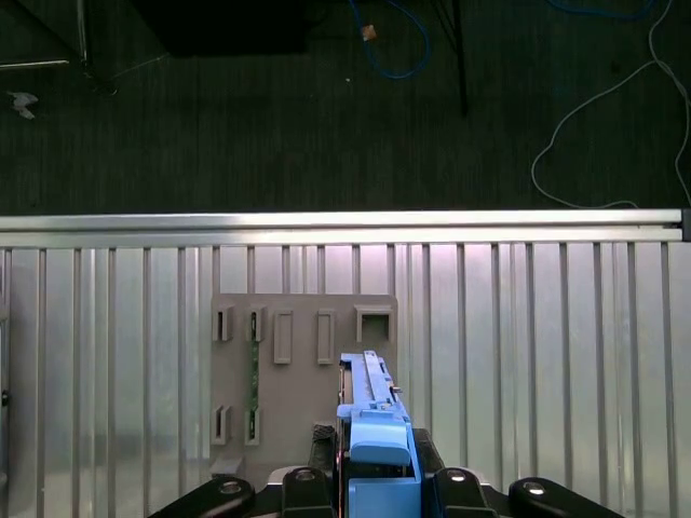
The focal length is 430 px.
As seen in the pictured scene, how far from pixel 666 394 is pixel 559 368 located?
5.08 inches

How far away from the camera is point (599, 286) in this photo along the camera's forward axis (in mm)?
490

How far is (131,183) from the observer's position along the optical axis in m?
1.296

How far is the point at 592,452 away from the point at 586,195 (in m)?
1.051

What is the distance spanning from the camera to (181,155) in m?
1.302

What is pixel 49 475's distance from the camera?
0.474 m

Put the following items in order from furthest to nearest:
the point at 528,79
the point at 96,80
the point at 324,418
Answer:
the point at 528,79 > the point at 96,80 > the point at 324,418

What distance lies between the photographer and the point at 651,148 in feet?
4.372

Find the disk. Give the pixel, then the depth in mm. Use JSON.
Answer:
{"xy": [373, 426], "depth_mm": 129}

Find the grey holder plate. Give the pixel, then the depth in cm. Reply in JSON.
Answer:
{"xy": [303, 366], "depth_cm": 46.9}

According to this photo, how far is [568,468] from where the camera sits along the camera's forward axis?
0.484 metres

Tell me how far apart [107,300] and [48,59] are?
40.85 inches

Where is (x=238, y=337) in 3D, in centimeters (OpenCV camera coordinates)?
(-11.9, 8.0, 47.0)

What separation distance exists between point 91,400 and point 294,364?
0.772 ft

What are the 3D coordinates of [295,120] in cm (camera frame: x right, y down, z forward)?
(-15.5, -44.3, 130.8)

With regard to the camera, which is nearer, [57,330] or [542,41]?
[57,330]

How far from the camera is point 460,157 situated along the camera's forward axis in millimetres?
1313

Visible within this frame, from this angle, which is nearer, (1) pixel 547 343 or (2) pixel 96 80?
(1) pixel 547 343

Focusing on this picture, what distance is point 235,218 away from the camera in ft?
1.584
